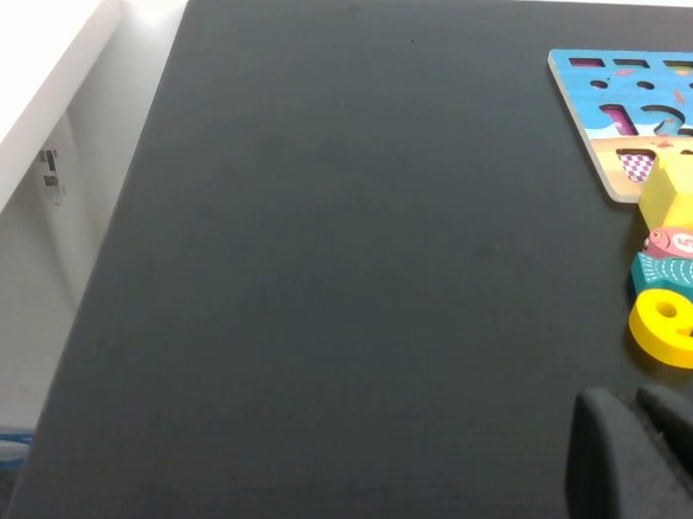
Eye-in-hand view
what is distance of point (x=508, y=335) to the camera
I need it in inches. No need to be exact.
The camera is 14 inches from point (x=508, y=335).
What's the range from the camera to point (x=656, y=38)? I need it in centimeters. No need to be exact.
59 centimeters or so.
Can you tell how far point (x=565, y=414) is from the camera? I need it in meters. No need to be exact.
Approximately 0.32 meters.
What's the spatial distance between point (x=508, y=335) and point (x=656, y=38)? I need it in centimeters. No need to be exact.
I'd say 37 centimeters.
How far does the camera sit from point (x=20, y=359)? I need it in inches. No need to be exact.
About 35 inches from the camera.
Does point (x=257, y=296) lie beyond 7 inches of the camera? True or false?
True
